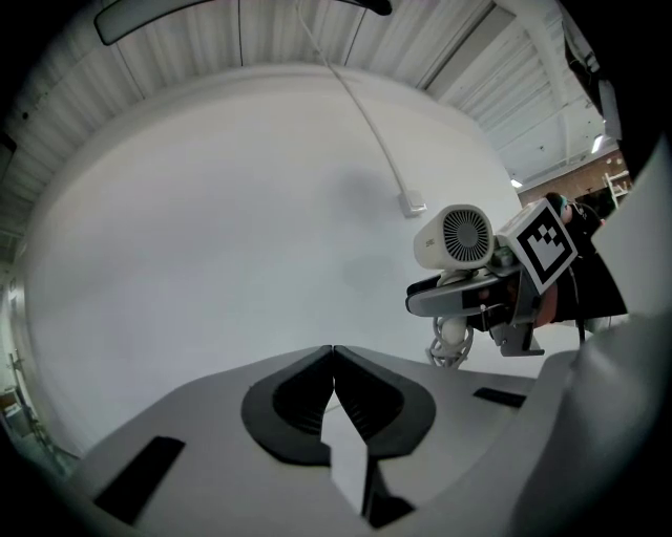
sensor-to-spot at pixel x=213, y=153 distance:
0.367 meters
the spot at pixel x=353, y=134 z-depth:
0.484 meters
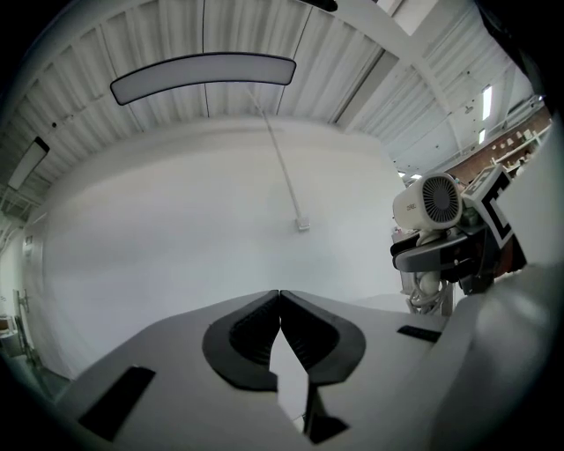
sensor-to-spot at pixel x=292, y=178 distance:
0.896 meters
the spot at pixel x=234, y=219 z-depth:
0.731 meters
